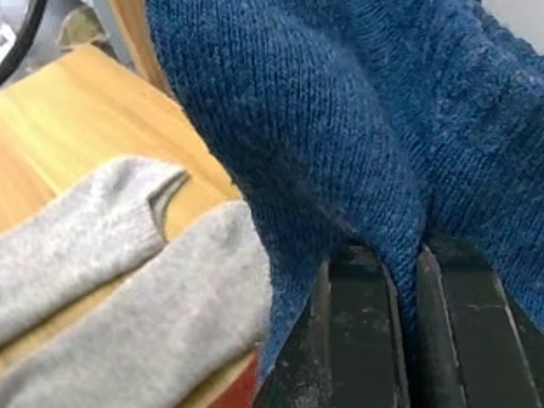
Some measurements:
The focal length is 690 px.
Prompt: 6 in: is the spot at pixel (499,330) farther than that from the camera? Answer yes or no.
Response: no

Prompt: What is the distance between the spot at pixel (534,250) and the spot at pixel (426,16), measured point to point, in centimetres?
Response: 4.3 cm

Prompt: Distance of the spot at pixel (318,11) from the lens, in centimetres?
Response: 11.1 cm

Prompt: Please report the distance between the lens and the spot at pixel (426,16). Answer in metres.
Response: 0.111 m

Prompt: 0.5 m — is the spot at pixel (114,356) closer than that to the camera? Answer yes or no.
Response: yes

